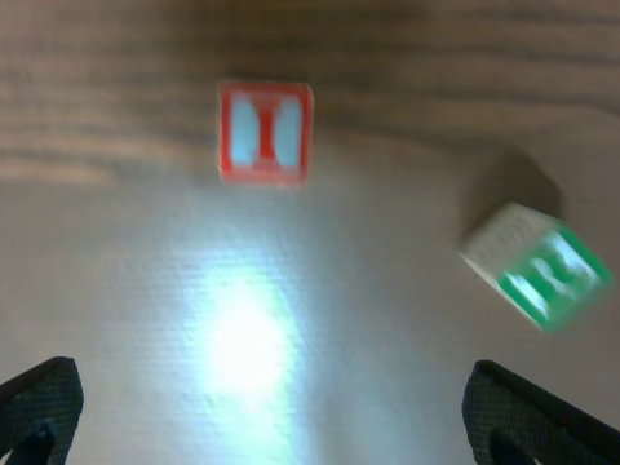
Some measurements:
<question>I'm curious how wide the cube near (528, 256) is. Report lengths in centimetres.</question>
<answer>3.0cm</answer>
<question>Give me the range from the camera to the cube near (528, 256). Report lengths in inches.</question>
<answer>5.7in</answer>
